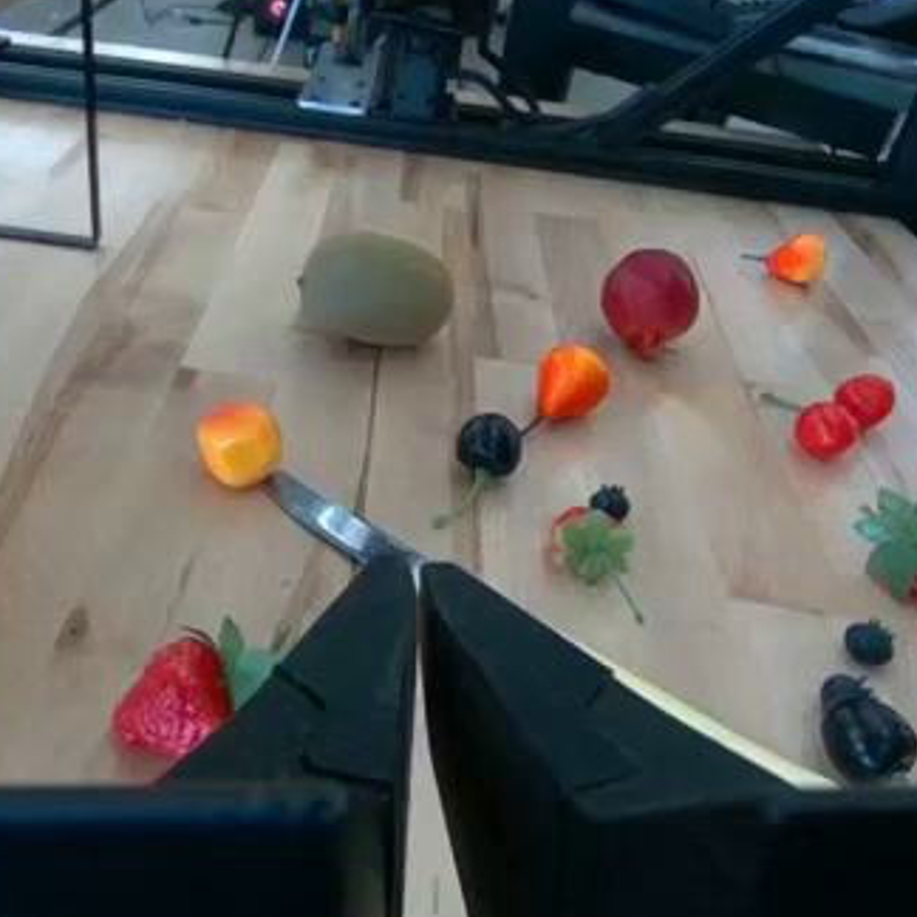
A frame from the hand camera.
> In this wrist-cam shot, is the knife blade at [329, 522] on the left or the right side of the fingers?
left
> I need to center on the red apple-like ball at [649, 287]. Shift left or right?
right
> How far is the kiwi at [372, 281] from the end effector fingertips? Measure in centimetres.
31.7 centimetres
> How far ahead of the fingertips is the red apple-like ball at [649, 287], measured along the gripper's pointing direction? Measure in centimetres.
34.3 centimetres
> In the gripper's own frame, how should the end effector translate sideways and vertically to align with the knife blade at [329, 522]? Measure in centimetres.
left by 1.2 centimetres; down by 8.5 centimetres
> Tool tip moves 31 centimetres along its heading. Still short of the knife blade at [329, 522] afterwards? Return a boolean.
false
